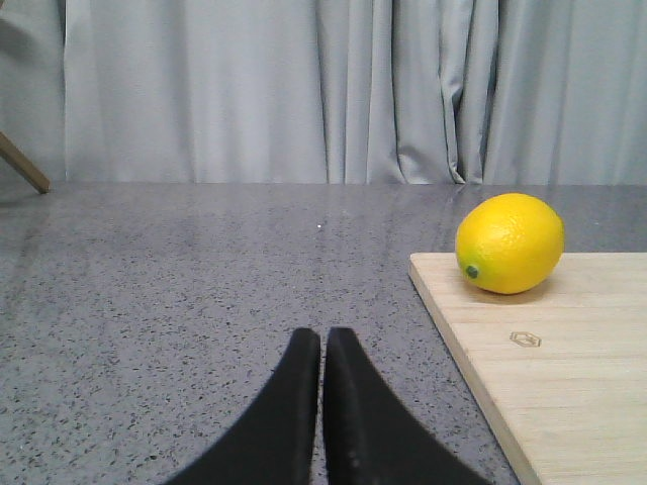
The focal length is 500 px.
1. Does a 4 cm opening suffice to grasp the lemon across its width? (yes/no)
No.
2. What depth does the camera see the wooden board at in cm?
26.6
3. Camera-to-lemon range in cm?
32.6
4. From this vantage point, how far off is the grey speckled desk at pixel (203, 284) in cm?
40.7
